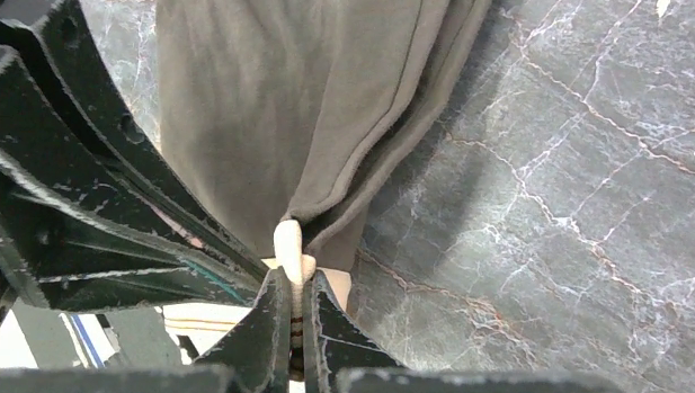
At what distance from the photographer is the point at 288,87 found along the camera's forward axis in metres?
0.22

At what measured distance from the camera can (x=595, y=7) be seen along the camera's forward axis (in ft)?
0.54

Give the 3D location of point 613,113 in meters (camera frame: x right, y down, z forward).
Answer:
(0.081, -0.025, 0.158)

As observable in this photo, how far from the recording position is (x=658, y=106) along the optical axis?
0.15m

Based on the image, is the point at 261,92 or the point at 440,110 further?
the point at 261,92

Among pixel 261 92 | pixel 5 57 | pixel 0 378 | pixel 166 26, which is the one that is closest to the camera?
pixel 0 378

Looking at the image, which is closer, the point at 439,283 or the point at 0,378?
the point at 0,378

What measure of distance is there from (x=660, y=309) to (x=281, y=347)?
0.400 ft

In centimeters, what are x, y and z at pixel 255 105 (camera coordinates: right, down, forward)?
(-4.2, -4.1, 22.2)

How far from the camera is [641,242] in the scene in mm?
152

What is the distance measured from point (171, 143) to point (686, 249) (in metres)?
0.21

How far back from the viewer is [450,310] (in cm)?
17.7

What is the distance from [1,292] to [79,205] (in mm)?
58

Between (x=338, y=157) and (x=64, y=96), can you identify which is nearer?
(x=64, y=96)

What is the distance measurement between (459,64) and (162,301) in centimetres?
13.7

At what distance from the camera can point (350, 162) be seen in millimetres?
165

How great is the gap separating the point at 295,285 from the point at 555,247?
89mm

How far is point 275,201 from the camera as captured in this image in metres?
0.22

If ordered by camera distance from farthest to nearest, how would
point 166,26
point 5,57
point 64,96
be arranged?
point 166,26
point 64,96
point 5,57

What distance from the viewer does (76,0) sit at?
123 millimetres

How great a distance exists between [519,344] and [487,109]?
81mm

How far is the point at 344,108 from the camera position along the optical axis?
0.621 feet

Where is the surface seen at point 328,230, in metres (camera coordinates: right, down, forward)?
(-0.006, 0.011, 0.153)
